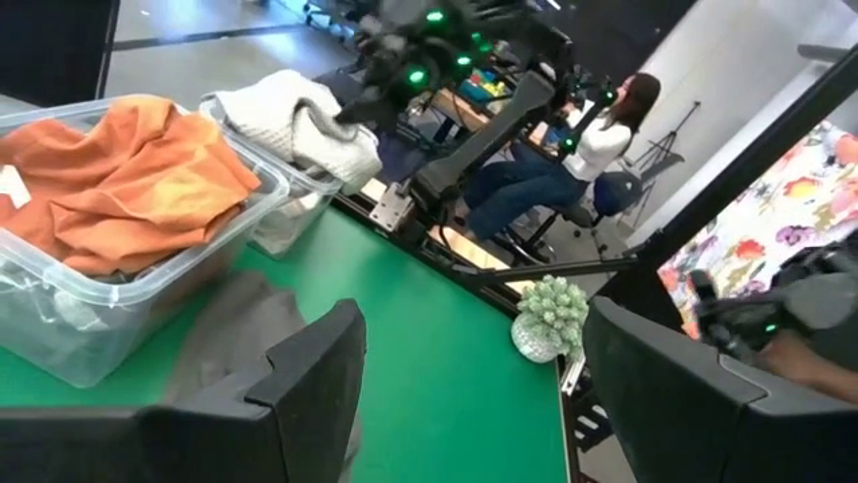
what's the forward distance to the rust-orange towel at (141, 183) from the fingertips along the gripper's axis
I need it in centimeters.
28.0 centimeters.
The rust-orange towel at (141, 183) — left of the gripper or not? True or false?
True.
